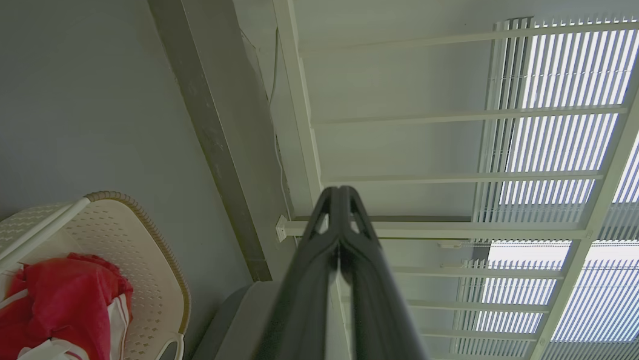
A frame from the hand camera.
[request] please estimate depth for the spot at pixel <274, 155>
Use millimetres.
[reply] 1059 millimetres
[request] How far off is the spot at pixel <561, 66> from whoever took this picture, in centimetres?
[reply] 75.2 centimetres
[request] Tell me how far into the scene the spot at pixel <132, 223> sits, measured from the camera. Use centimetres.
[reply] 41.9 centimetres
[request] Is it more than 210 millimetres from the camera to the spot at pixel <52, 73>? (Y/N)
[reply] Y
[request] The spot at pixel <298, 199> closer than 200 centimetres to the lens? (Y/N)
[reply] Y
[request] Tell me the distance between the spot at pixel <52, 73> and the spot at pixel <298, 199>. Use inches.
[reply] 35.6 inches
